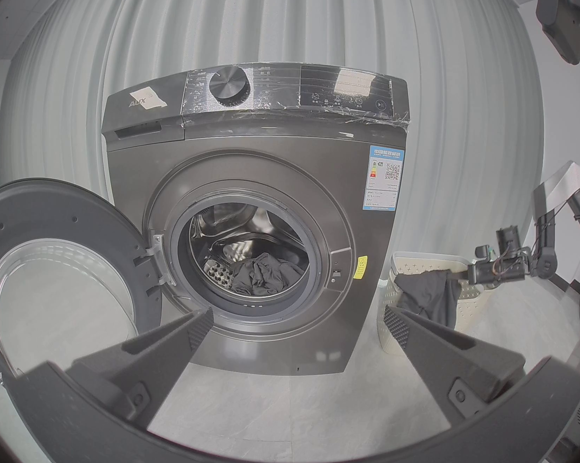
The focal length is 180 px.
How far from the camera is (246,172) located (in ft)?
0.957

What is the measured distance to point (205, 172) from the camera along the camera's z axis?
293mm

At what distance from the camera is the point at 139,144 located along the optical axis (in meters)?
0.260

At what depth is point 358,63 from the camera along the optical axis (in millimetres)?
605

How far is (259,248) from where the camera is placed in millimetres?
677

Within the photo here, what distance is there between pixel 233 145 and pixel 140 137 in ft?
0.628

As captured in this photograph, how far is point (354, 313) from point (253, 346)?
11.39 inches

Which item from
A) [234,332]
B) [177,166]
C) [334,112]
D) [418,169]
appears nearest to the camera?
[334,112]

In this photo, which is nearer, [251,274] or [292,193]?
[292,193]

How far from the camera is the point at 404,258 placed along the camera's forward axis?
66.7cm

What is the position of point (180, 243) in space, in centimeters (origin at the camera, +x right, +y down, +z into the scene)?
(-23.4, 2.8, 35.7)

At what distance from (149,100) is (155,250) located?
30.0cm

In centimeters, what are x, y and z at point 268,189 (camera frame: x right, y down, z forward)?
(-3.6, -7.1, 30.5)

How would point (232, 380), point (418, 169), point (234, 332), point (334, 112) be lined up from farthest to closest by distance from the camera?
point (418, 169) > point (232, 380) > point (234, 332) > point (334, 112)

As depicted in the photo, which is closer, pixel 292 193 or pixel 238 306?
pixel 292 193

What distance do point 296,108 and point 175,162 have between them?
0.738 ft

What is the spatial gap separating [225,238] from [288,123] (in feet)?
1.722

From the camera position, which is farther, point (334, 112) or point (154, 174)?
point (154, 174)

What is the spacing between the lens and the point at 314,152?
0.882 feet

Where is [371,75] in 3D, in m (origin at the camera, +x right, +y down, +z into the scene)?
(0.131, -0.251, 0.216)

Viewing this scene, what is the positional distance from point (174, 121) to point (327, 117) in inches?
9.89

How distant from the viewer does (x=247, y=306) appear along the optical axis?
0.478 metres

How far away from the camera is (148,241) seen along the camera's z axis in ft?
1.141
